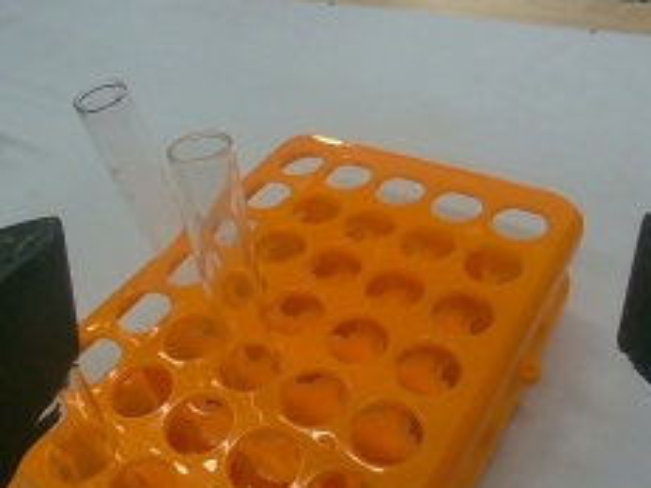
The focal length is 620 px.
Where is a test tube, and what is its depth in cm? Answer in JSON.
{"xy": [108, 111], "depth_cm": 16.7}
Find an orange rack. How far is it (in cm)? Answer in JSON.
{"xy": [277, 466], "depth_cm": 15.5}
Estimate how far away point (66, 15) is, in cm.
57.2
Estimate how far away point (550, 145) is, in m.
0.315
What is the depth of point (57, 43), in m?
0.523
